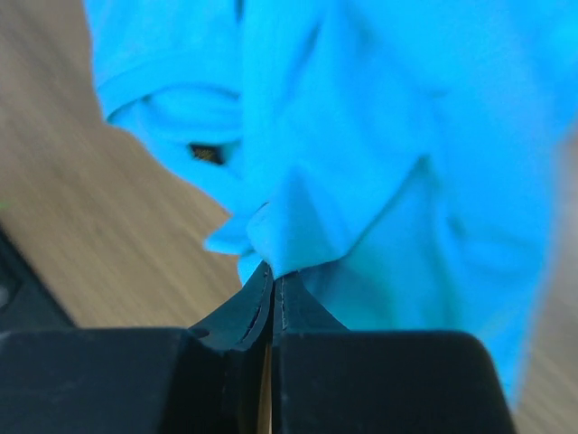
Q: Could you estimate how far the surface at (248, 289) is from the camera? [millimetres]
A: I'd say 106 millimetres.
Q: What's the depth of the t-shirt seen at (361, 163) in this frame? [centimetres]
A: 15.1 centimetres or so.
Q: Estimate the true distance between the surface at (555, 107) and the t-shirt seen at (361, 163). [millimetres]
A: About 76 millimetres, straight-line.
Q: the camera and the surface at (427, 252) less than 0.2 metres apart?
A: Yes.
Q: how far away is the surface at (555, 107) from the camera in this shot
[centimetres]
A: Its depth is about 13.5 centimetres.
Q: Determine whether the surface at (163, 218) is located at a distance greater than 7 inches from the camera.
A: Yes.
